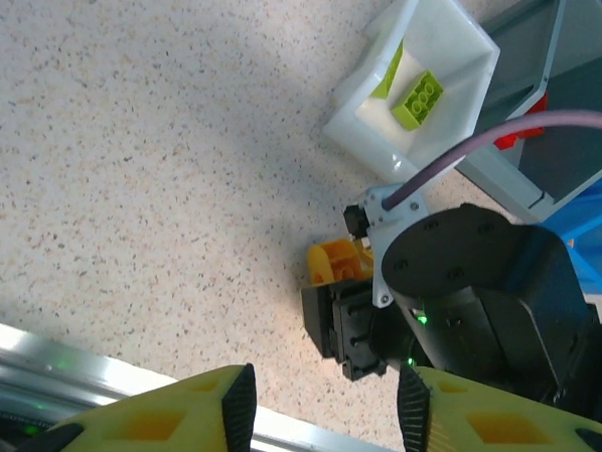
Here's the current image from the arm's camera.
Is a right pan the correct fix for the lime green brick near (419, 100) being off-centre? yes
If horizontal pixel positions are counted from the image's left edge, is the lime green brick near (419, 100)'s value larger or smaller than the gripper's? larger
